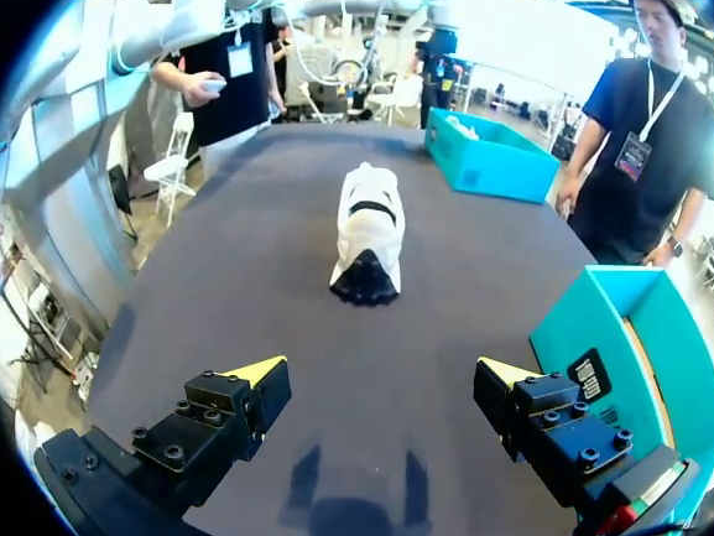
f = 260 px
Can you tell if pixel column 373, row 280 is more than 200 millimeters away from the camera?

yep

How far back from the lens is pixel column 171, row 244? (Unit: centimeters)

41.0

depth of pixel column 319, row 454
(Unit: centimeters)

20.3

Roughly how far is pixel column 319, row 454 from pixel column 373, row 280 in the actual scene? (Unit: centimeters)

20.5

